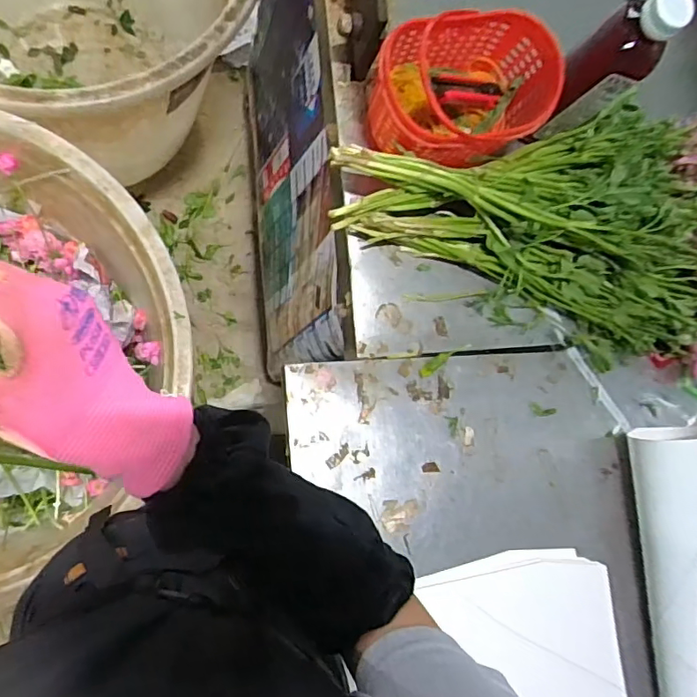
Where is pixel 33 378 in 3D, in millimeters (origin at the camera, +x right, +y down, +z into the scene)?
(-129, 12, 207)

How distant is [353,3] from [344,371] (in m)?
0.451

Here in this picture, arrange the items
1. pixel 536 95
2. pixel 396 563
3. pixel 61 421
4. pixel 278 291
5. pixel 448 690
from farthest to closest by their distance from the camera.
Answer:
pixel 278 291
pixel 536 95
pixel 396 563
pixel 448 690
pixel 61 421

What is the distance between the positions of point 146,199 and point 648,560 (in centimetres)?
130.5

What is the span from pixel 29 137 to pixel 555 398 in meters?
0.826

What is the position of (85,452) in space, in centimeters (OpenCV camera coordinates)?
(-11.8, 4.6, 22.6)

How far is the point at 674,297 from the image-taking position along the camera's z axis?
2.663 feet

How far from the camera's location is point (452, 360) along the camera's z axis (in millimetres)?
728

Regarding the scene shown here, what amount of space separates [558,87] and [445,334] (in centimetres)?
29.4

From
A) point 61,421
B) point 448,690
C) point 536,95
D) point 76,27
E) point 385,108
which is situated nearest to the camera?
point 61,421

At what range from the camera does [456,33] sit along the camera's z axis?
0.719 metres

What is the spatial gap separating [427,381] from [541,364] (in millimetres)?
169

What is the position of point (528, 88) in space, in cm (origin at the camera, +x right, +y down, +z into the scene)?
(20.2, -30.1, 75.6)

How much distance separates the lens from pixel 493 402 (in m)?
0.726

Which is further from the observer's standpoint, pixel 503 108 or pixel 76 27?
pixel 76 27

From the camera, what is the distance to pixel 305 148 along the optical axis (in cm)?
105.9

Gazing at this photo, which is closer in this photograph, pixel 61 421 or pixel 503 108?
pixel 61 421

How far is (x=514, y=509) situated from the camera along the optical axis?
2.389 feet

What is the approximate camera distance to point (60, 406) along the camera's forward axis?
214 mm

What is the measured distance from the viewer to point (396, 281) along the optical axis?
0.730m

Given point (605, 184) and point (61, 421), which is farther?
point (605, 184)

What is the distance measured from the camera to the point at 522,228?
72.1 centimetres

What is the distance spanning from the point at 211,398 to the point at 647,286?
0.951 metres
